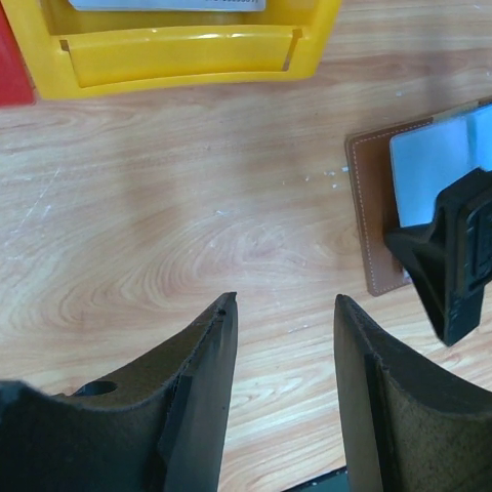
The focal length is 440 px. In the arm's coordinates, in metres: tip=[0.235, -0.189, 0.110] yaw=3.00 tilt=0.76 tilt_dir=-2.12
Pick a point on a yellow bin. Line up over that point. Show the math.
Yellow bin: pixel (97, 53)
Where the gripper would land: (218, 245)
Error right in the image ≈ -0.055 m
Error up in the image ≈ 0.085 m
Image right, in the arm's axes = (cos(yaw), sin(yaw)) = (cos(3.00), sin(3.00)) = (-0.990, 0.141)
Image up, in the arm's axes = (-sin(yaw), cos(yaw)) = (-0.141, -0.990)
Move = error right · image right + error up · image up = -0.055 · (-0.990, 0.141) + 0.085 · (-0.141, -0.990) = (0.042, -0.092) m
Goal = tip + move = (0.235, -0.189) + (0.042, -0.092) = (0.277, -0.281) m
Length of the move = √(0.042² + (-0.092)²) = 0.101 m
Lined up before moving (within 0.02 m)? 0.101 ≥ 0.02, so no
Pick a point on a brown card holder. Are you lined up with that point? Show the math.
Brown card holder: pixel (369, 164)
Where the gripper would land: (218, 245)
Error right in the image ≈ 0.092 m
Error up in the image ≈ 0.045 m
Image right, in the arm's axes = (cos(yaw), sin(yaw)) = (cos(3.00), sin(3.00)) = (-0.990, 0.141)
Image up, in the arm's axes = (-sin(yaw), cos(yaw)) = (-0.141, -0.990)
Move = error right · image right + error up · image up = 0.092 · (-0.990, 0.141) + 0.045 · (-0.141, -0.990) = (-0.097, -0.032) m
Goal = tip + move = (0.235, -0.189) + (-0.097, -0.032) = (0.138, -0.221) m
Length of the move = √((-0.097)² + (-0.032)²) = 0.102 m
Lined up (within 0.02 m)? 0.102 ≥ 0.02, so no
